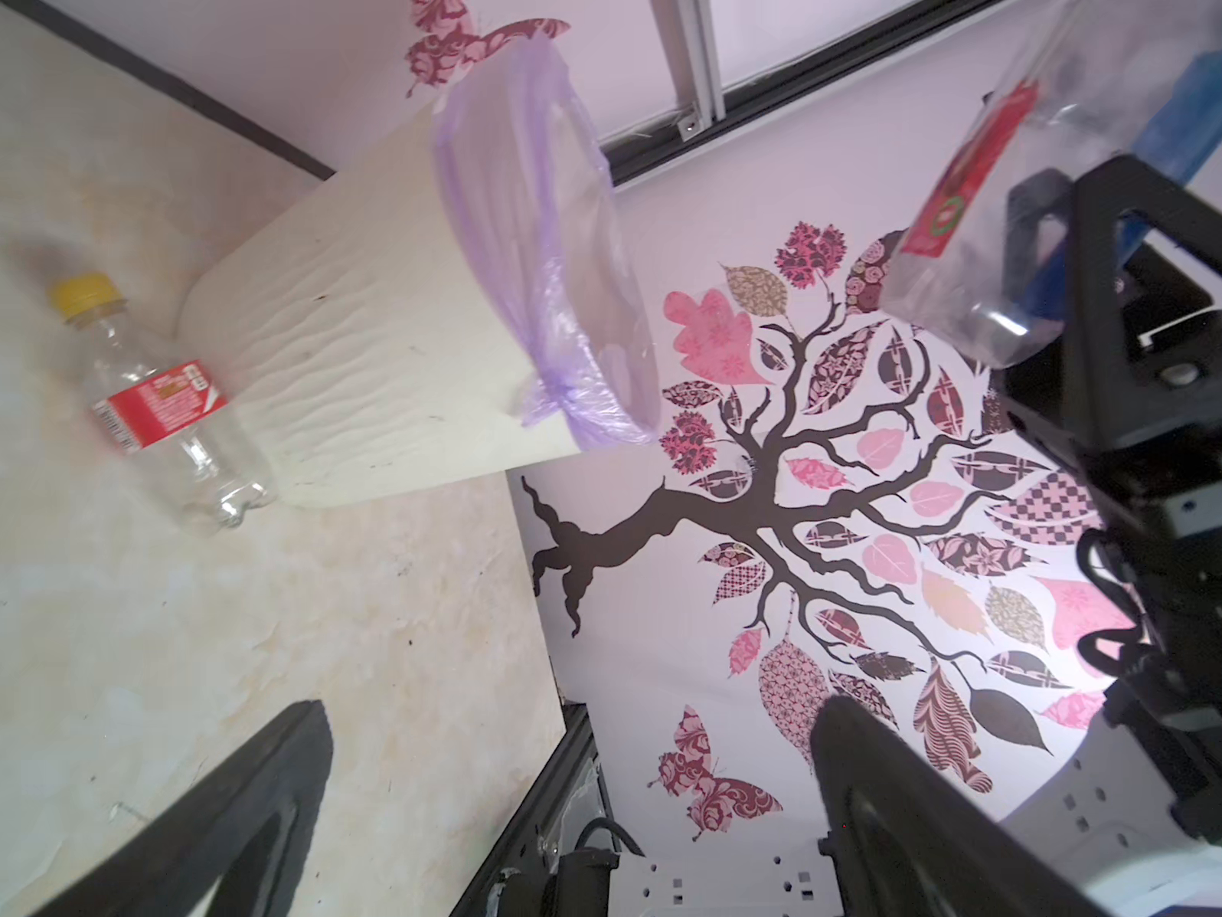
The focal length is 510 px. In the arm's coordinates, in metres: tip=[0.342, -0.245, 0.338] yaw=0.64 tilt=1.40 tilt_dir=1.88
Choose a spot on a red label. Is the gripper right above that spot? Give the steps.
Red label: pixel (179, 397)
Spot straight below the gripper: left of the image
Gap right in the image ≈ -0.008 m, after correcting for the viewing angle (in raw pixels, the point is right of the landing spot)
Gap up in the image ≈ 0.200 m
Image right, in the arm's axes = (cos(yaw), sin(yaw)) = (cos(0.64), sin(0.64)) = (0.802, 0.597)
Image up, in the arm's axes = (-sin(yaw), cos(yaw)) = (-0.597, 0.802)
Move = gap right * image right + gap up * image up = -0.008 * (0.802, 0.597) + 0.200 * (-0.597, 0.802) = (-0.126, 0.156) m
Target = tip + move = (0.342, -0.245) + (-0.126, 0.156) = (0.216, -0.089) m
Length of the move = sqrt((-0.126)^2 + 0.156^2) = 0.201 m
Lined up (within 0.02 m)? 0.201 >= 0.02, so no
